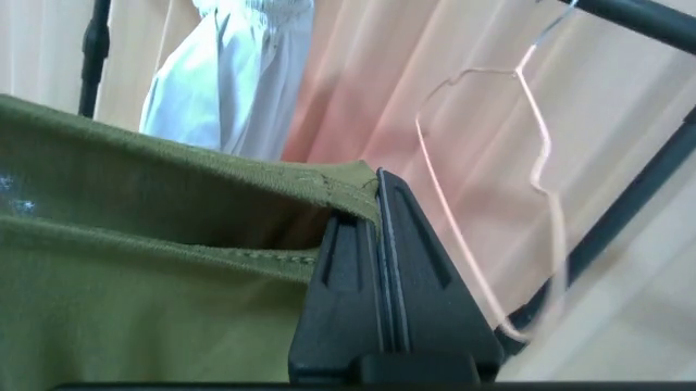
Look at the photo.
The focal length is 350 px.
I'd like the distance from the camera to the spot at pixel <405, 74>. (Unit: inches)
25.2 in
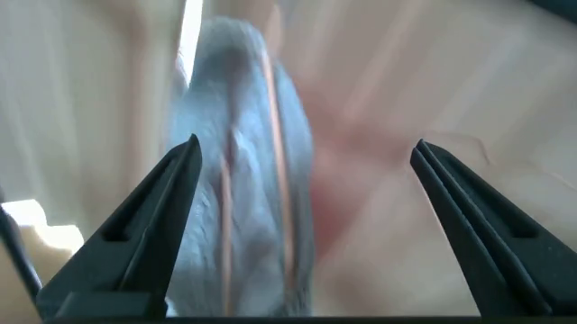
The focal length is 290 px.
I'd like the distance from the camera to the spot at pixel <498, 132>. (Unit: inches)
18.7 in
